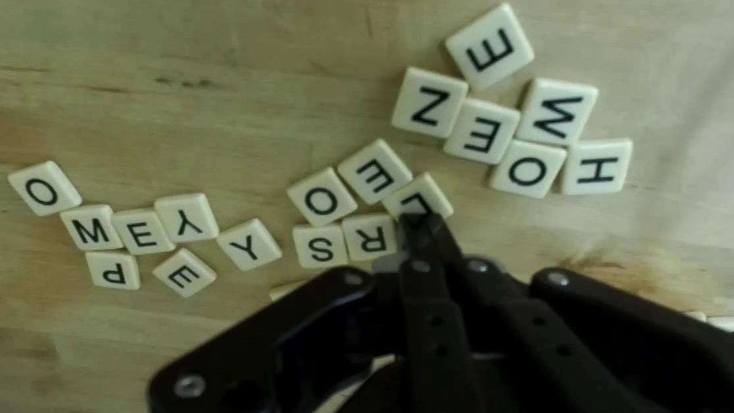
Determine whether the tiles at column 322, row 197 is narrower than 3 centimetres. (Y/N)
Y
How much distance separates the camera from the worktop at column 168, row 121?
15.9 centimetres
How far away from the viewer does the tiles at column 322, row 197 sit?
16.7 centimetres
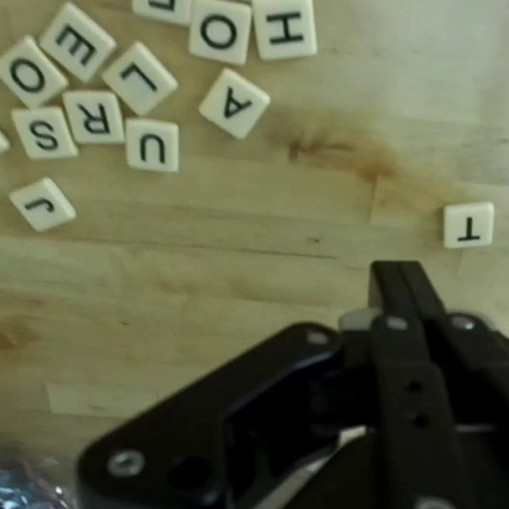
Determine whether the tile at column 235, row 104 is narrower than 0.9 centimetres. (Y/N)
N
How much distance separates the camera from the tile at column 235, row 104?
19.8 centimetres
